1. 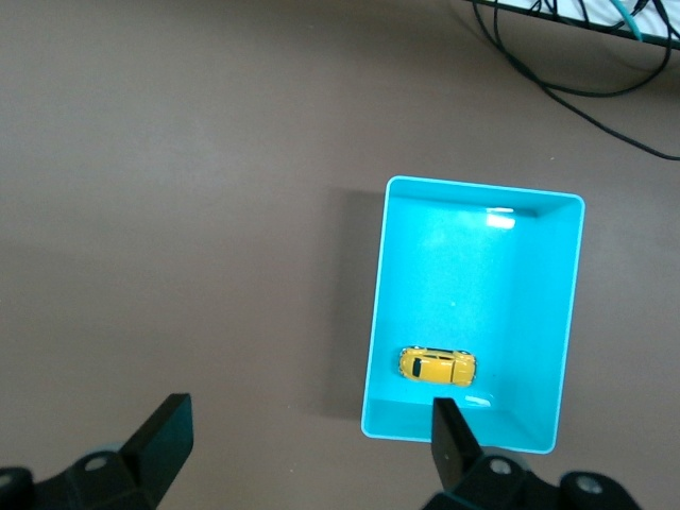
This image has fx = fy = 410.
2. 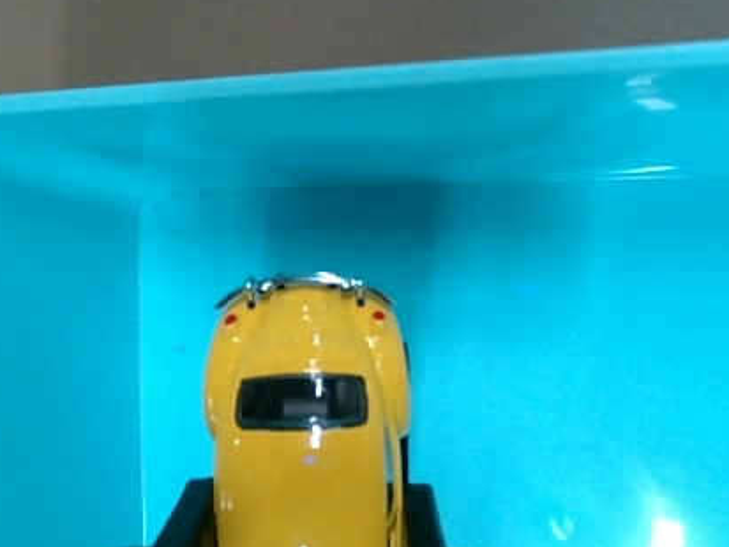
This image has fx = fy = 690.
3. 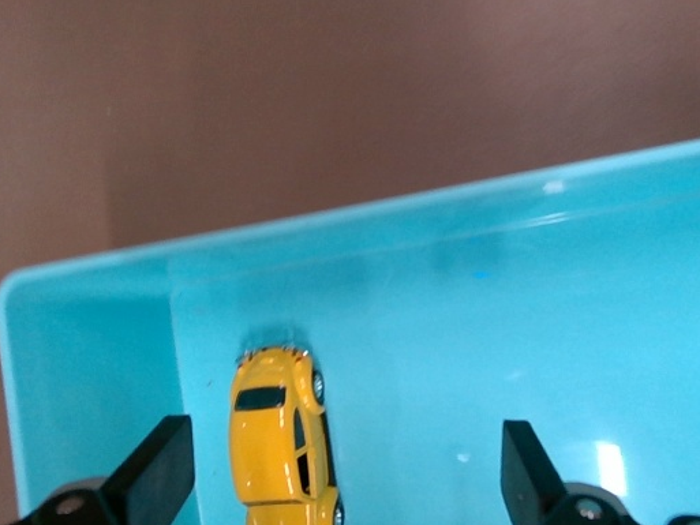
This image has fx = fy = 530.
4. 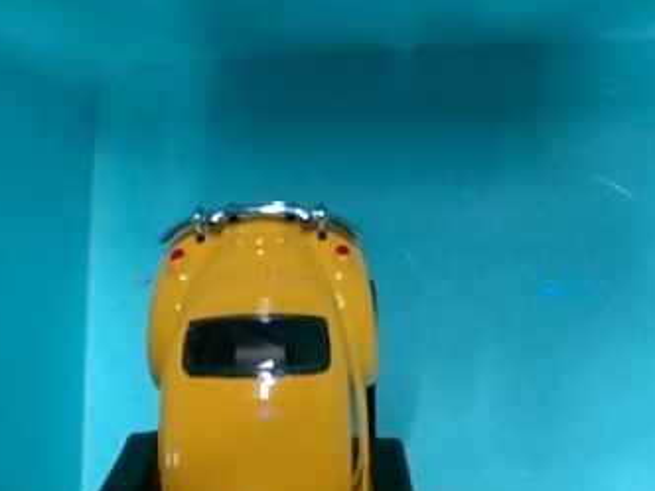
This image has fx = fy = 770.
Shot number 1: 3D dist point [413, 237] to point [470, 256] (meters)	0.086
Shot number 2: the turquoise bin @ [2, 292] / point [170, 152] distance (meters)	0.064
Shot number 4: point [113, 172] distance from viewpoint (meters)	0.203
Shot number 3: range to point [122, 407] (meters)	0.262
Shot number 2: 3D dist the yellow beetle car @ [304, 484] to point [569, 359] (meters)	0.112
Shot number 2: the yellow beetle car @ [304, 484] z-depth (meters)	0.139
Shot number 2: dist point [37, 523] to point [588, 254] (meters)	0.190
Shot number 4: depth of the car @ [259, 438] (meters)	0.140
